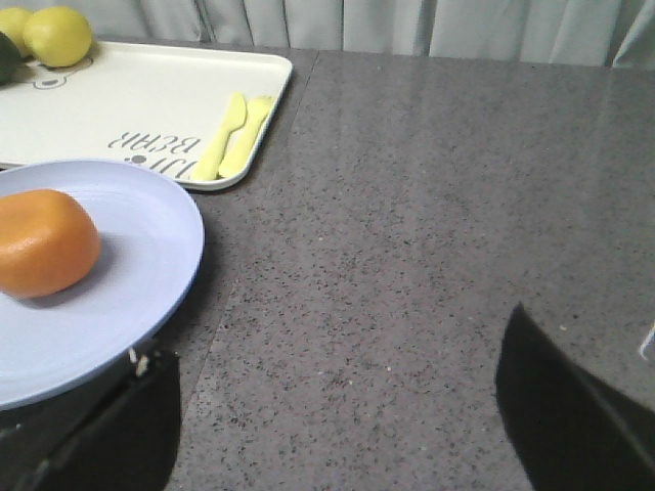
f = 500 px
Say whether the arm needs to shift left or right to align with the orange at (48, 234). Left
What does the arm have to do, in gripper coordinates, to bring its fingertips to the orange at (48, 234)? 177 mm to the left, 41 mm down and 198 mm forward
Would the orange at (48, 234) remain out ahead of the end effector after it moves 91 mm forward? Yes
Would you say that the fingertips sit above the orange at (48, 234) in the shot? No
